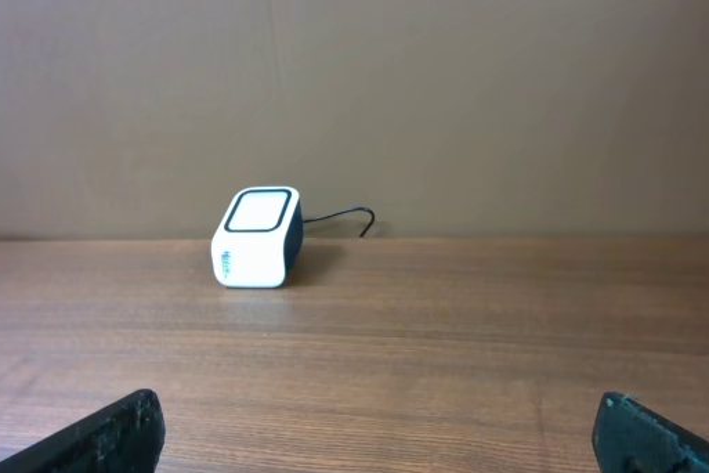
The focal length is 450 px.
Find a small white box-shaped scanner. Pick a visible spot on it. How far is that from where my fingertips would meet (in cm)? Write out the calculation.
Where the fingertips would meet: pixel (377, 412), depth ≈ 9.5 cm
Small white box-shaped scanner: pixel (259, 237), depth ≈ 51.5 cm
Ahead = object depth − fingertip depth = 51.5 − 9.5 = 42.0 cm
Right of the fingertips ≈ -13.7 cm
Down from the fingertips ≈ -4.7 cm
Total distance = √(ahead² + right² + down²) = √(42.0² + (-13.7)² + (-4.7)²) = 44.4 cm
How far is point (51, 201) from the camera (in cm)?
70.6
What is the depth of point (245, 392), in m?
0.371
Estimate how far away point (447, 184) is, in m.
0.605
